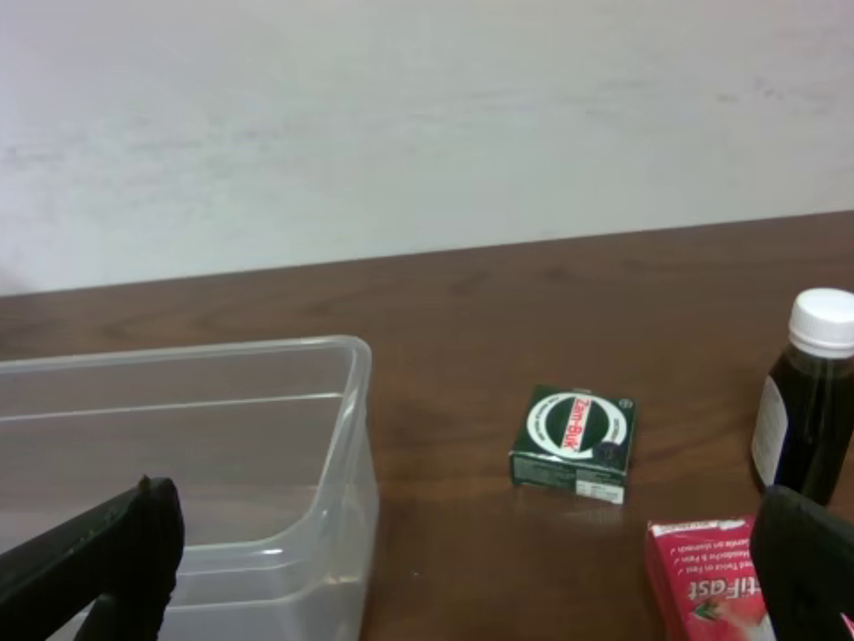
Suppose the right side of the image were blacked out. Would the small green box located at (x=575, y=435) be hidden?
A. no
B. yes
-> B
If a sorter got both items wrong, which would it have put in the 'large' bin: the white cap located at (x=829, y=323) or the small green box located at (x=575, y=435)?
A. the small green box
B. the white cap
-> B
